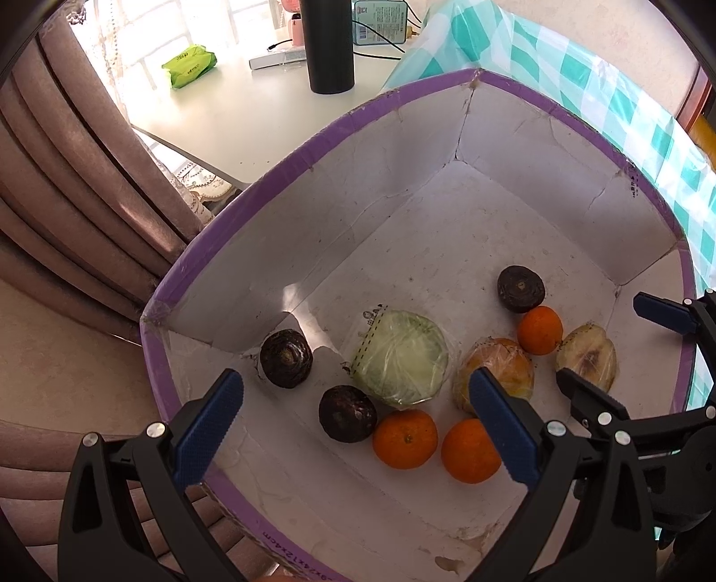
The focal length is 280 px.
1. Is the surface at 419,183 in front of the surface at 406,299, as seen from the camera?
no
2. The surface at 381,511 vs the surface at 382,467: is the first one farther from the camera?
no
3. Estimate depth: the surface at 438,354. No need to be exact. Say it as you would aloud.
one hundred sixty-five millimetres
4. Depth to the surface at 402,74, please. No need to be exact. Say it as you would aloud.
one hundred eighty-five millimetres
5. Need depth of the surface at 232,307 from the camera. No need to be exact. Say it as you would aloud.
one hundred fifty-three millimetres
